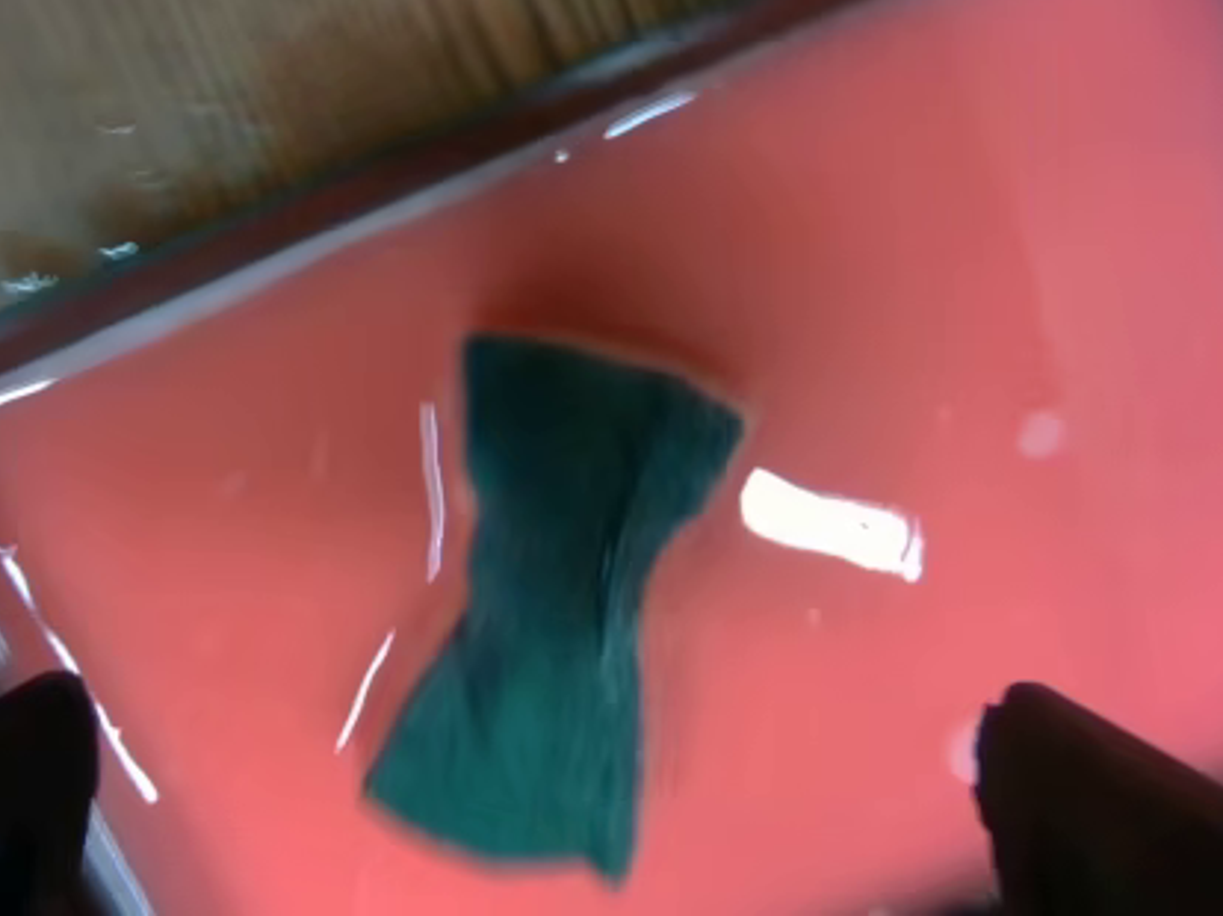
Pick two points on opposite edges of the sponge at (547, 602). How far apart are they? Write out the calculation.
True span ≈ 8.8 cm
Edges: (482, 858), (609, 363)
Span in pixels = √((609 - 482)² + (858 - 363)²) = 511 px
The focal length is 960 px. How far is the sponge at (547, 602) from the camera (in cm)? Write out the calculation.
Depth = focal length · true span / span in pixels = 960 · 8.8 / 511 = 16.5 cm
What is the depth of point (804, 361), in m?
0.17
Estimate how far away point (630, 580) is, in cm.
15.8
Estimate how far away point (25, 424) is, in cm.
17.0
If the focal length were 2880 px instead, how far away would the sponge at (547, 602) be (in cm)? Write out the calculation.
Depth = focal length · true span / span in pixels = 2880 · 8.8 / 511 = 49.6 cm
